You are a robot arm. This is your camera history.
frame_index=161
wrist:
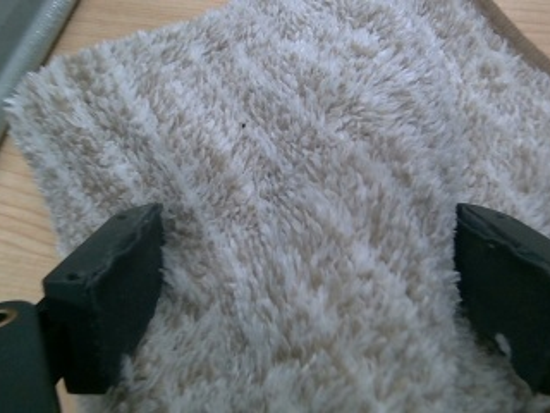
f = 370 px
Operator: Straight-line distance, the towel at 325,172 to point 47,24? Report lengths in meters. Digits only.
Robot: 0.151
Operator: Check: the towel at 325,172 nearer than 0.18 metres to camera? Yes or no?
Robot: Yes
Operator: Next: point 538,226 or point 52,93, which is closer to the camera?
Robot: point 538,226
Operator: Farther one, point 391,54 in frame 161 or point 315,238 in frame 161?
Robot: point 391,54 in frame 161
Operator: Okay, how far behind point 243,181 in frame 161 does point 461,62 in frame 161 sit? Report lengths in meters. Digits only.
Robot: 0.031
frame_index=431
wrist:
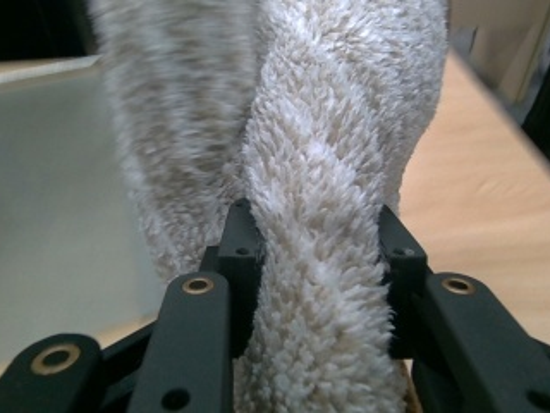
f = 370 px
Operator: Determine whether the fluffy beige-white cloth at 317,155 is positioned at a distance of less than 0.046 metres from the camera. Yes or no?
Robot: No
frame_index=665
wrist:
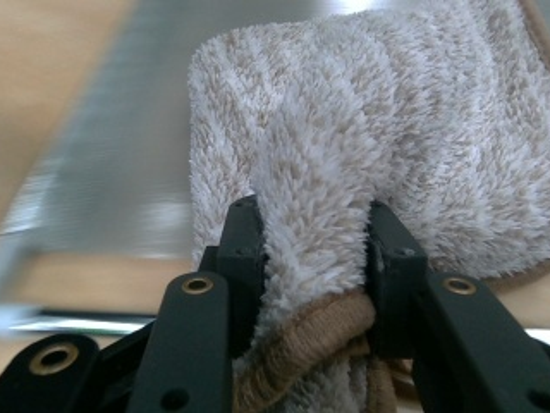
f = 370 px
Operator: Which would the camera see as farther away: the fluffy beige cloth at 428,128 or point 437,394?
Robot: fluffy beige cloth at 428,128
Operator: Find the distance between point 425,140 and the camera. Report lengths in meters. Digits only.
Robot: 0.116
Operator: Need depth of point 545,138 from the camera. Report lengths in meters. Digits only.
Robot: 0.132
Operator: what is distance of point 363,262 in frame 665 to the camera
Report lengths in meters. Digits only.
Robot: 0.080
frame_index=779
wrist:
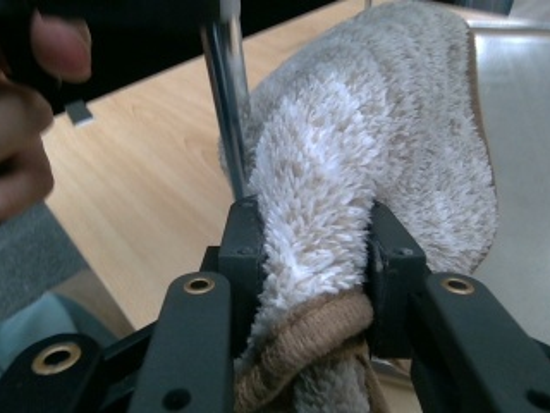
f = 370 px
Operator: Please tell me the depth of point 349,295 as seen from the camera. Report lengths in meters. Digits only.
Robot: 0.079
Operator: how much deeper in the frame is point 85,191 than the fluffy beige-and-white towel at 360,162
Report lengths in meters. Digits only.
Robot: 0.209
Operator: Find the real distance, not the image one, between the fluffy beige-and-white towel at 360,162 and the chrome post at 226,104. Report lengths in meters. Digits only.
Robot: 0.044
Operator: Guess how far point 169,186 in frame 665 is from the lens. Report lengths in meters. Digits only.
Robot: 0.158
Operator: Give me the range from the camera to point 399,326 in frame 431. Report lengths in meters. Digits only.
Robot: 0.078
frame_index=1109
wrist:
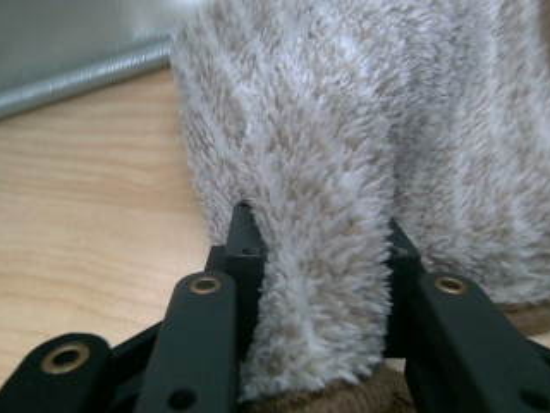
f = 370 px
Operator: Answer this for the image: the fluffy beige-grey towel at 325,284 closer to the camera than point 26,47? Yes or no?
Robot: Yes
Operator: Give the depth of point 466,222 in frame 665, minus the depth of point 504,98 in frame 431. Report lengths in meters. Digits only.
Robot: -1.613
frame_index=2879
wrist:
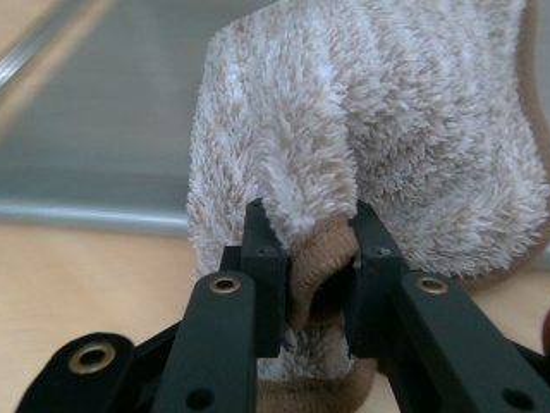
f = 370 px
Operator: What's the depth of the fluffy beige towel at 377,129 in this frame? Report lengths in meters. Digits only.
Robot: 0.098
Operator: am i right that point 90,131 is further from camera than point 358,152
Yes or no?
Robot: Yes
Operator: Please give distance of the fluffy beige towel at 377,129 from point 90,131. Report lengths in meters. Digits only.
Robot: 0.159
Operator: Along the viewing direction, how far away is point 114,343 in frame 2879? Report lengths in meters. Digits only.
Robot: 0.060
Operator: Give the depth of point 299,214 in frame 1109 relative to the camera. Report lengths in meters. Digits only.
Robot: 0.083
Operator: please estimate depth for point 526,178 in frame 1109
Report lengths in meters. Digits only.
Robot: 0.105
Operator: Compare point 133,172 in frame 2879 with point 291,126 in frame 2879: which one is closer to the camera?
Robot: point 291,126 in frame 2879
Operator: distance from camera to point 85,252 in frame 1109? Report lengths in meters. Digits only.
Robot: 0.133
